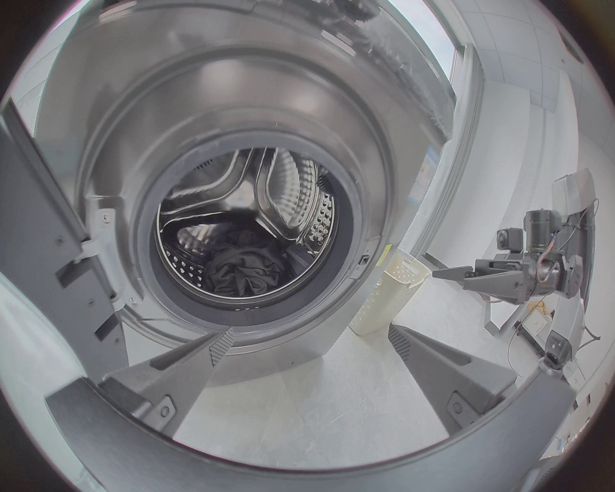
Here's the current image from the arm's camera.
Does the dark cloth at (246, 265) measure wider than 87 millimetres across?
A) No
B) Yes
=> B)
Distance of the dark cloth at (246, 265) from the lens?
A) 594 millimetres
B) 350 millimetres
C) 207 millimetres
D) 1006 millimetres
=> B)
